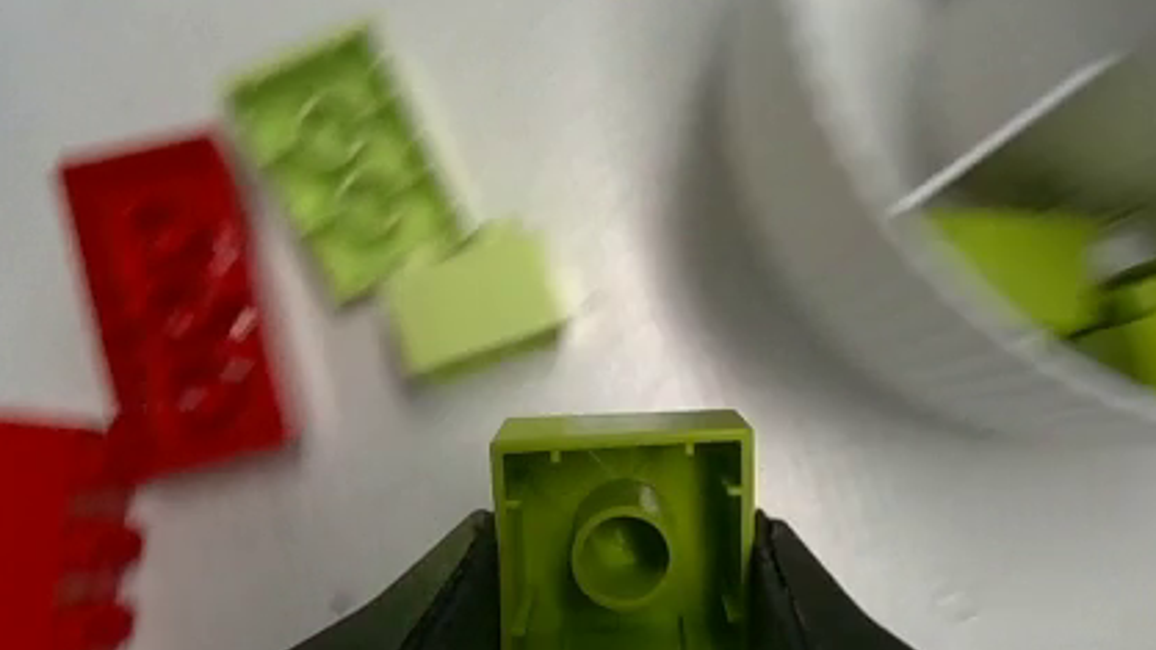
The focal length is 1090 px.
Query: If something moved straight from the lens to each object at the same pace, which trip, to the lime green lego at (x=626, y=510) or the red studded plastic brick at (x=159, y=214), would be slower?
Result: the red studded plastic brick
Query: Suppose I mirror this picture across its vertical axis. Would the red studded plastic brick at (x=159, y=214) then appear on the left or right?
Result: right
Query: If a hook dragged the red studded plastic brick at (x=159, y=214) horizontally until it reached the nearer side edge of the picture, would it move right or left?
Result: left
